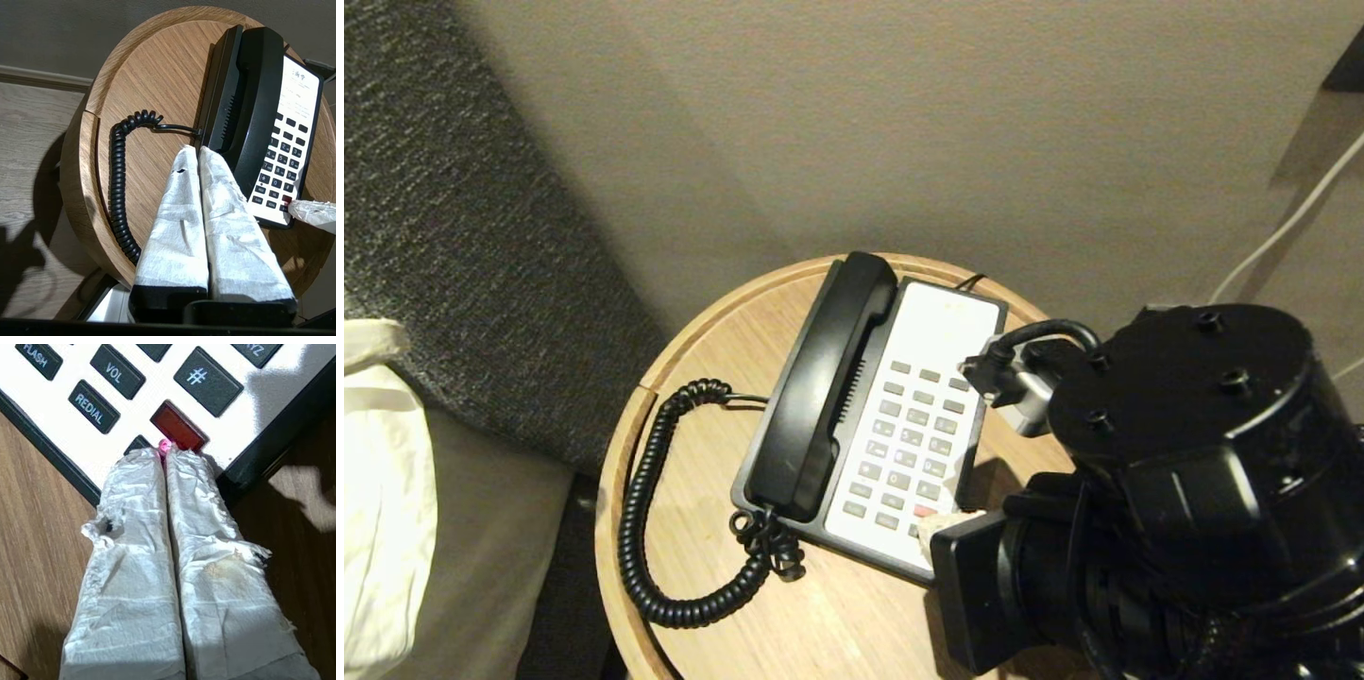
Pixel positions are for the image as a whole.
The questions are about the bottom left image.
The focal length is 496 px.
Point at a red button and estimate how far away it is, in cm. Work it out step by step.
Position in the image: (179, 424)
Endpoints: (157, 410), (198, 449)
Size in the image = √((198 − 157)² + (449 − 410)²) = 57 px
Physical size ≈ 1.4 cm
Distance = focal length × physical size ÷ size in the image = 496 × 1.4 ÷ 57 = 12.2 cm
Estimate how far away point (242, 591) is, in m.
0.09
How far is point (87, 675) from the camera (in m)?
0.07
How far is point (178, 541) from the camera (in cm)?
9.6
